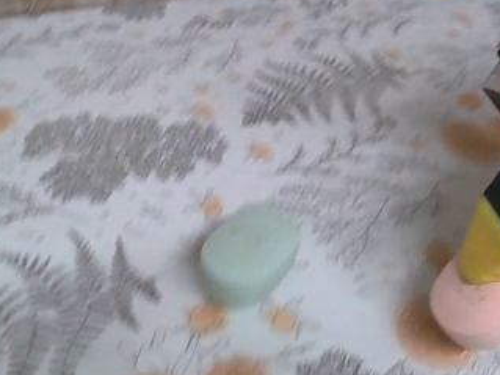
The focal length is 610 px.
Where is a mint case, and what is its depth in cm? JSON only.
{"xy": [250, 254], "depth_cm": 30.5}
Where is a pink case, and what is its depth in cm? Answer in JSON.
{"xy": [485, 303], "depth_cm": 28.2}
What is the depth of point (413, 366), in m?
0.295
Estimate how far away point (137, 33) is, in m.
0.515
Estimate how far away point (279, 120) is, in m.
0.437
